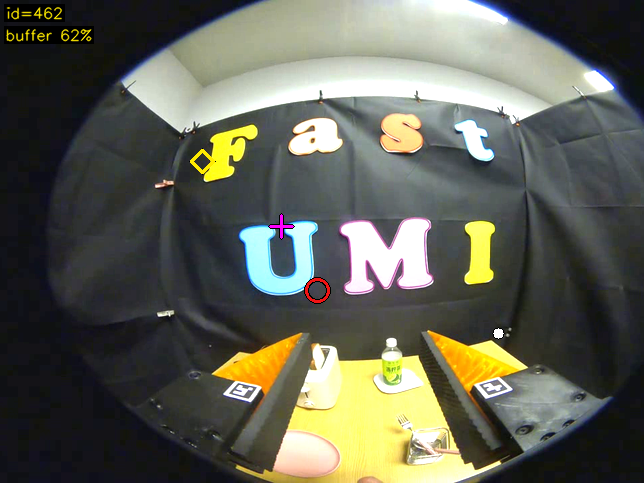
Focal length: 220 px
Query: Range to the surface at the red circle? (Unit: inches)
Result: Roughly 34 inches.
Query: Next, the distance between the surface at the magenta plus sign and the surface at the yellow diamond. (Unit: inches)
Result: About 27 inches, straight-line.
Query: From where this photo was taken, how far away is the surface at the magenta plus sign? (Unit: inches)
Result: That's 36 inches.
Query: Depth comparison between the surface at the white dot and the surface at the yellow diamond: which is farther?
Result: I think the surface at the yellow diamond.
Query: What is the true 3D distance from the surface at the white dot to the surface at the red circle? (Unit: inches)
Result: It's about 35 inches.
